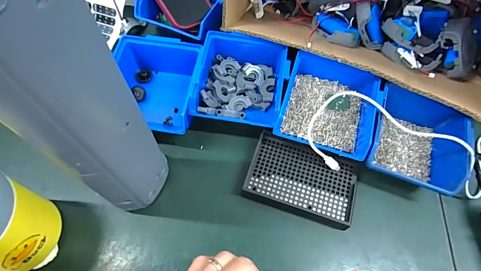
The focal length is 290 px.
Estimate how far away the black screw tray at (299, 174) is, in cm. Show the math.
Endpoints: (250, 162), (355, 198)
Physical size ~ 14.2 cm
Apparent size = sqrt((355 - 250)**2 + (198 - 162)**2) = 111 px
Depth = focal length * physical size / apparent size = 290 * 14.2 / 111 = 37.1 cm
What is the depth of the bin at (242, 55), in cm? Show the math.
Endpoints: (252, 37), (229, 121)
Physical size ~ 12.2 cm
Apparent size = sqrt((252 - 229)**2 + (121 - 37)**2) = 87 px
Depth = focal length * physical size / apparent size = 290 * 12.2 / 87 = 40.7 cm
